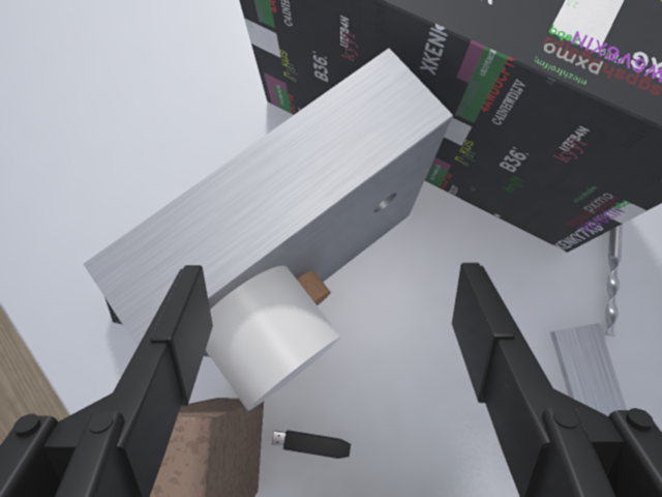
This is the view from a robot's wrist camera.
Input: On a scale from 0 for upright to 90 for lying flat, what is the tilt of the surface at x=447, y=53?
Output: 0°
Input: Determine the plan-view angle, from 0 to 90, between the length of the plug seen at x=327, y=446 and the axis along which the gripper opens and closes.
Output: 9°
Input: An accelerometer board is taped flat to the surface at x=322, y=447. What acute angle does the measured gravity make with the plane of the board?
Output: 90°
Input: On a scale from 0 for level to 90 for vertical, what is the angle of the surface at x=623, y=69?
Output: 0°
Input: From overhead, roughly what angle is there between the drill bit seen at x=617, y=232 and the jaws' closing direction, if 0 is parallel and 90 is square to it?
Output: 78°
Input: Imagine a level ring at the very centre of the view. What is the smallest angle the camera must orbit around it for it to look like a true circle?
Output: 14°
